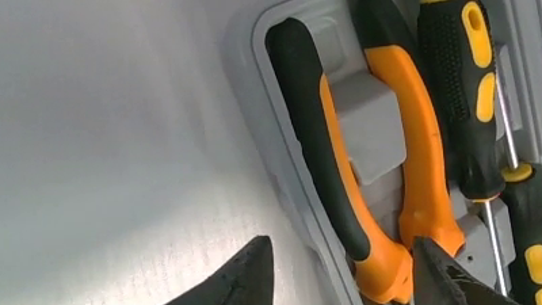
Q: Should you shift left or right to be lined up with the small screwdriver located at (451, 22)?
A: Easy: right.
Q: How far must the jaws travel forward to reach the level of the small screwdriver located at (451, 22)? [centimeters]
A: Estimated 7.5 cm.
